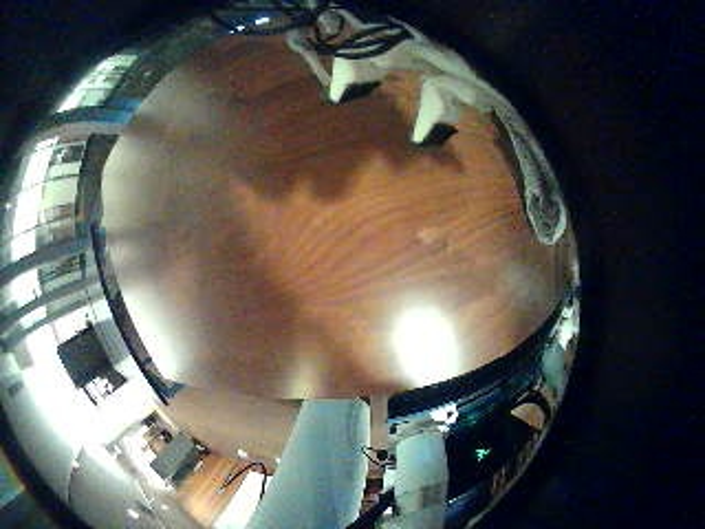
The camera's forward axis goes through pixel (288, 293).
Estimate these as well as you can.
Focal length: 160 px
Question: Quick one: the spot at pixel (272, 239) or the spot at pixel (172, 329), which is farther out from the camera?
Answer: spot at pixel (172, 329)

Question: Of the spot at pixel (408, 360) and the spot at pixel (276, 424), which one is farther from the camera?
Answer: spot at pixel (276, 424)

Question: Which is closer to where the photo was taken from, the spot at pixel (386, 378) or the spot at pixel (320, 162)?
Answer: spot at pixel (320, 162)

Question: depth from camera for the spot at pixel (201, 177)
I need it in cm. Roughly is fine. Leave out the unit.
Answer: 13

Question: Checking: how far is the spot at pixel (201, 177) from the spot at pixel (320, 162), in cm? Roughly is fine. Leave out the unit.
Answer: 11

